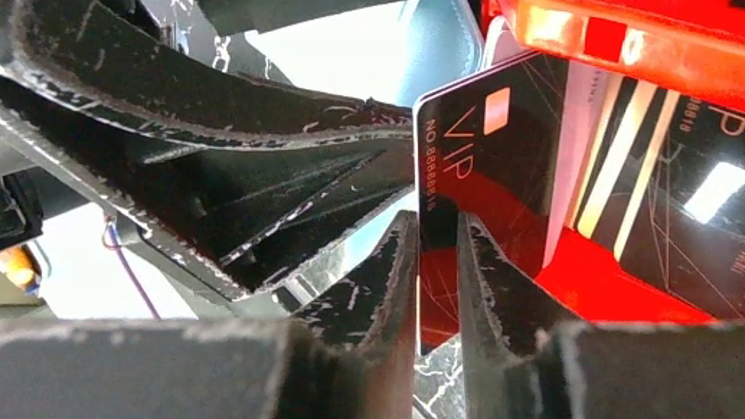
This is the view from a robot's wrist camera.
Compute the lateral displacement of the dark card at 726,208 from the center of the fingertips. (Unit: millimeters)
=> Best guess: 82 millimeters right.
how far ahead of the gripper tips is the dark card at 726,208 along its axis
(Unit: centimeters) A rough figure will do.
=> About 1 centimeter along the axis.
